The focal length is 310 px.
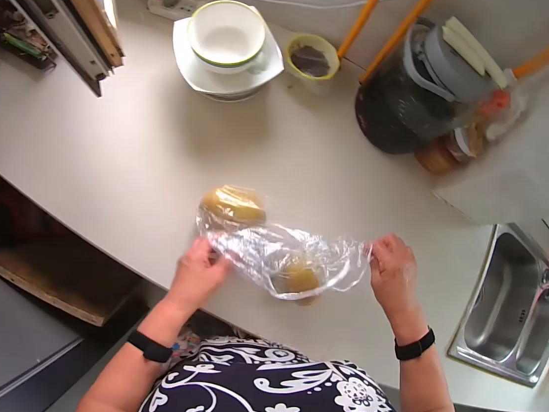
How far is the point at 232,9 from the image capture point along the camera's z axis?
0.460 metres

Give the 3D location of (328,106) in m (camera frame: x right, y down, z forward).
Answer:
(0.115, -0.196, 0.589)

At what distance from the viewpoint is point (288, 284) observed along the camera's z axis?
1.641 ft

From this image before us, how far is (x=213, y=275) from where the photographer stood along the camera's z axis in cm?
41.2

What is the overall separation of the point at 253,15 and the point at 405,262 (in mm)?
487

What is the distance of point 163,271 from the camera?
0.519m

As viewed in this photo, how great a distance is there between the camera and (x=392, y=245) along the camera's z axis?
0.460 metres

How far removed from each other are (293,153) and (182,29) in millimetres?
311

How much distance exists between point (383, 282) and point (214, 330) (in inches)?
17.44

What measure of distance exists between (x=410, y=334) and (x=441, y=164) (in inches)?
13.74

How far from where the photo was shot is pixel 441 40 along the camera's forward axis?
1.106ft

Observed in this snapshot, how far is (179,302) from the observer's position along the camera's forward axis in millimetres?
386

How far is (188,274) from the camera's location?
15.72 inches

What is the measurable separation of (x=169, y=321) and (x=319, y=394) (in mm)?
219

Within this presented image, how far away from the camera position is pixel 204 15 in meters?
0.449

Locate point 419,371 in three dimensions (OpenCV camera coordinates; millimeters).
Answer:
(229, 243, 371)

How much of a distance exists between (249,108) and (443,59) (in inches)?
14.58

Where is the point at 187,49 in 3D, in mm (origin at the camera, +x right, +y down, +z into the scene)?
(-144, -277, 473)
